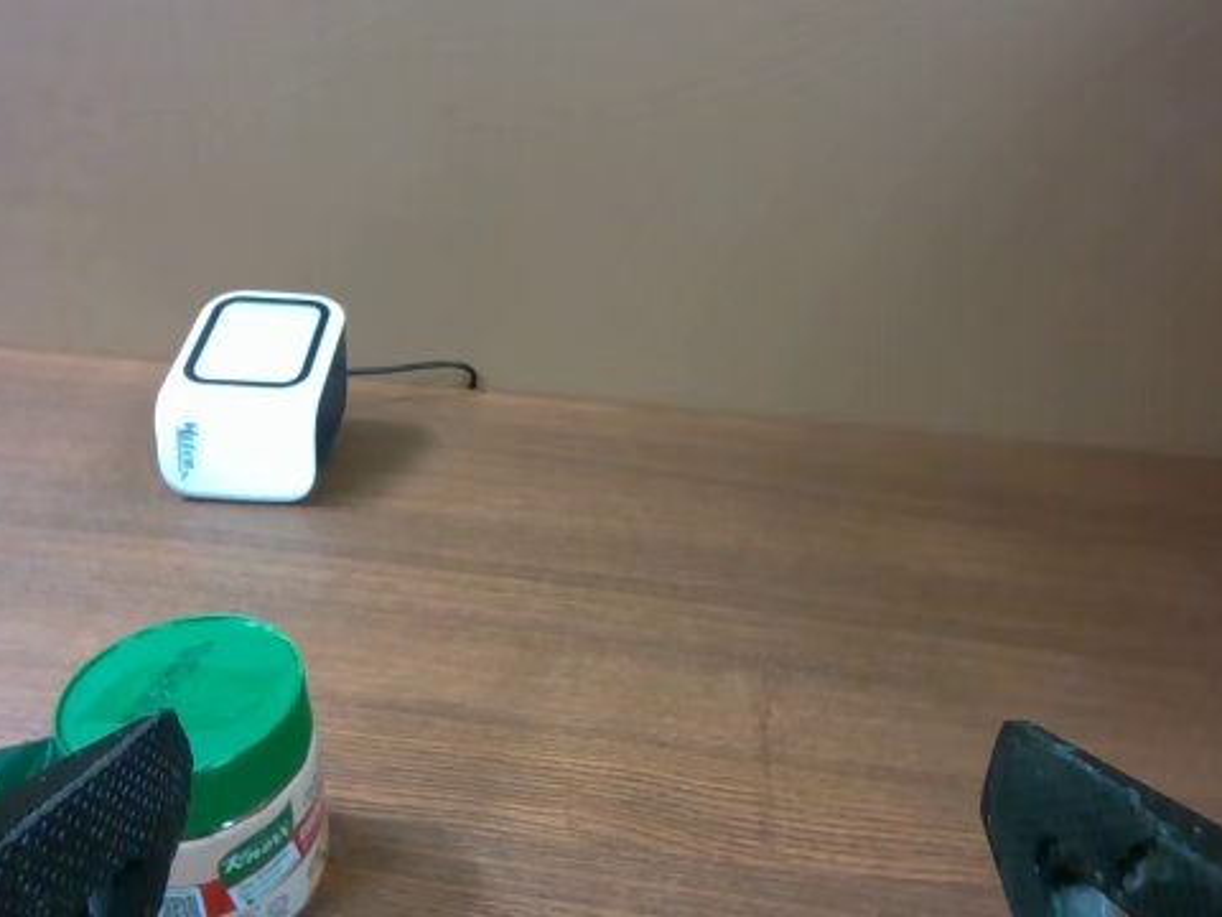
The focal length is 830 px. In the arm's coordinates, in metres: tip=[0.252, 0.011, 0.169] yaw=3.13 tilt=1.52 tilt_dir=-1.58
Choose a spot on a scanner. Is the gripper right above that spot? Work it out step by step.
Scanner: at (253, 401)
Where the gripper would land: below the picture
Error right in the picture ≈ -0.181 m
Error up in the picture ≈ 0.348 m
Picture right, in the arm's axes = (cos(yaw), sin(yaw)) = (cos(3.13), sin(3.13)) = (-1.000, 0.012)
Picture up, in the arm's axes = (-sin(yaw), cos(yaw)) = (-0.012, -1.000)
Move = error right × picture right + error up × picture up = -0.181 × (-1.000, 0.012) + 0.348 × (-0.012, -1.000) = (0.177, -0.350) m
New position = tip + move = (0.252, 0.011) + (0.177, -0.350) = (0.429, -0.339) m
Distance to move = √(0.177² + (-0.350)²) = 0.392 m
Lined up (within 0.02 m)? 0.392 ≥ 0.02, so no
